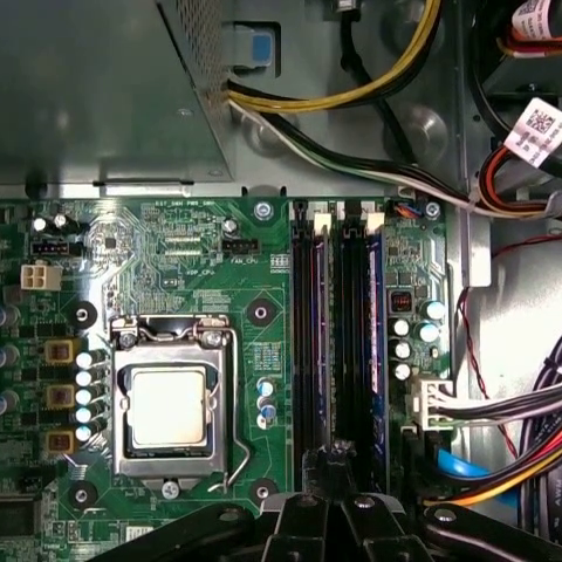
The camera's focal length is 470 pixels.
I'm curious, is the processor socket narrower than 0.03 metres? (Y/N)
Answer:
N
To be placed on the green motherboard @ [196, 251], does the processor socket have to go down or up in the frame?
Answer:
up
Which way must the processor socket move to be centred horizontally in the photo, right or left?
Answer:
right
Move the green motherboard @ [196, 251], not the camera: which way, horizontally, gets it centred in the image?
Answer:
right
